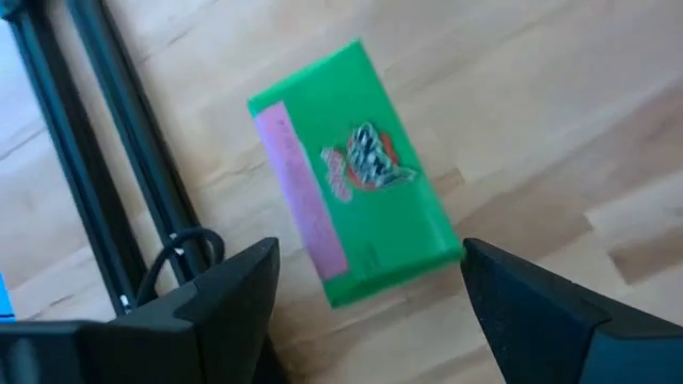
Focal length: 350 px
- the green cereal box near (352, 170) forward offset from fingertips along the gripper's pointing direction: 0.01 m
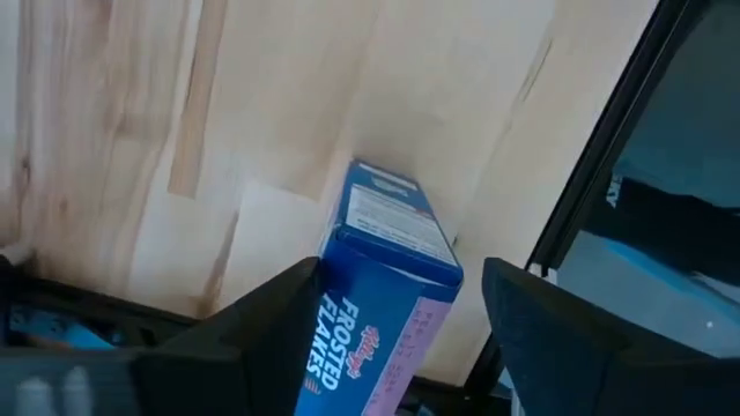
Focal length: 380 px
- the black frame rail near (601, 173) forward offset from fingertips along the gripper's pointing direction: 0.12 m
